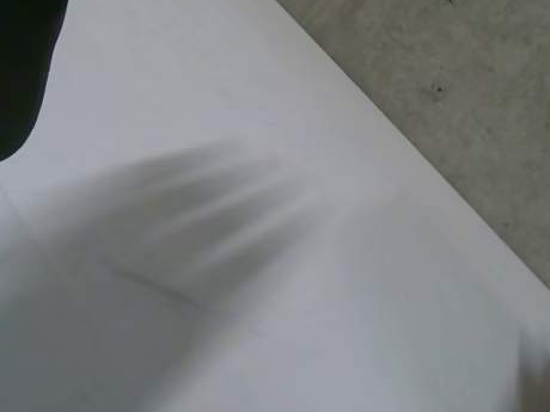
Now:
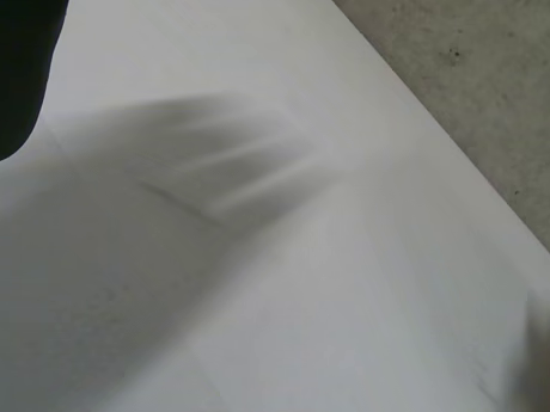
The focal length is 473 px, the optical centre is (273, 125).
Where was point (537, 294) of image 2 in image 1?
[530, 331]
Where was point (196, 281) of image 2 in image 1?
[171, 360]
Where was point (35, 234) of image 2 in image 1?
[9, 330]
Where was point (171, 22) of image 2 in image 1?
[150, 88]
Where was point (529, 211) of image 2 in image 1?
[520, 243]
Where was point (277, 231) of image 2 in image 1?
[255, 296]
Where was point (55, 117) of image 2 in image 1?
[32, 204]
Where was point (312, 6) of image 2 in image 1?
[295, 51]
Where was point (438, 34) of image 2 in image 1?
[420, 70]
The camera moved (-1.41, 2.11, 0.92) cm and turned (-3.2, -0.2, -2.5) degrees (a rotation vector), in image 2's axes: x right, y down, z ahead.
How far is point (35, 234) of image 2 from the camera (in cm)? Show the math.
Same point in image 1: (9, 330)
Lens distortion: small
With the camera's turn undone = (9, 330) rotated by (3.2, 0.2, 2.5) degrees = (9, 288)
Disparity in y = 288 - 234 = 54 px
Pixels from centre = 288 - 125 = 163 px
Depth = (focal length · move down - pixels from centre · move ahead) / disparity = (473 · 2.11 - 163 · 0.92) / 54 = (998.03 - 149.96) / 54 = 848.07 / 54 = 15.7 cm
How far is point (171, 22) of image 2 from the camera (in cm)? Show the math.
Same point in image 1: (150, 88)
Lens distortion: small
With the camera's turn undone = (150, 88) rotated by (3.2, 0.2, 2.5) degrees = (153, 56)
Disparity in y = 56 - 22 = 34 px
Pixels from centre = 56 - 125 = -69 px
Depth = (focal length · move down - pixels from centre · move ahead) / disparity = (473 · 2.11 - (-69) · 0.92) / 34 = (998.03 - (-63.48)) / 34 = 1061.51 / 34 = 31.2 cm
